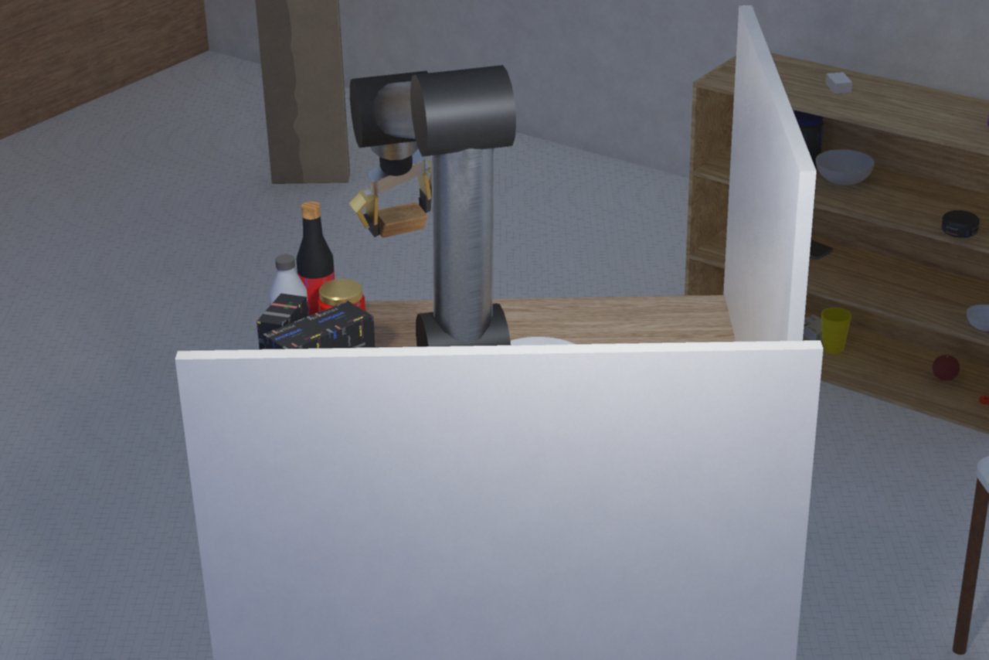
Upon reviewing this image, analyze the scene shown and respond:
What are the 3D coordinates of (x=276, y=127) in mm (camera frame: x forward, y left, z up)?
(5469, 685, 637)

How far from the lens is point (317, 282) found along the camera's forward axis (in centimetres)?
278.8

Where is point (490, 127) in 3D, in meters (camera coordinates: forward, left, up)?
(2.200, 0.005, 0.256)

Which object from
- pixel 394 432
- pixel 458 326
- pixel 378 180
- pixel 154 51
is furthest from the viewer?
pixel 154 51

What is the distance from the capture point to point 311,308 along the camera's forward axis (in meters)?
2.812

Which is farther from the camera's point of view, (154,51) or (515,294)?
(154,51)

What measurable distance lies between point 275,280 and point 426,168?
1.016ft

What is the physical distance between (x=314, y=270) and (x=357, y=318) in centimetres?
28.4

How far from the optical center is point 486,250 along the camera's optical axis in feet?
7.659

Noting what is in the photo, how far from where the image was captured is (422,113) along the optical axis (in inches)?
86.55

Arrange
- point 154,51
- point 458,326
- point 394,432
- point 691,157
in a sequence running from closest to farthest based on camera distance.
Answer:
point 394,432, point 458,326, point 691,157, point 154,51

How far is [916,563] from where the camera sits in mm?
3793

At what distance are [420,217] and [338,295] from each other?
0.729 ft

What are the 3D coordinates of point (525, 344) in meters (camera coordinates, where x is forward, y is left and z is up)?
(2.791, -0.050, -0.023)

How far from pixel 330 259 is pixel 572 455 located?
0.726m

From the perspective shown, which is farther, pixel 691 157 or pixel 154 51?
pixel 154 51

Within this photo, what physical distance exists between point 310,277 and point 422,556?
2.127ft

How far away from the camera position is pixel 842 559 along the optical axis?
3809 millimetres

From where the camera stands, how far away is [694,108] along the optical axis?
14.244ft

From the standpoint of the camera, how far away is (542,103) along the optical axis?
5.774m

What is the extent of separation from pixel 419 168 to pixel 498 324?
1.467ft

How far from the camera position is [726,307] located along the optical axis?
9.562ft
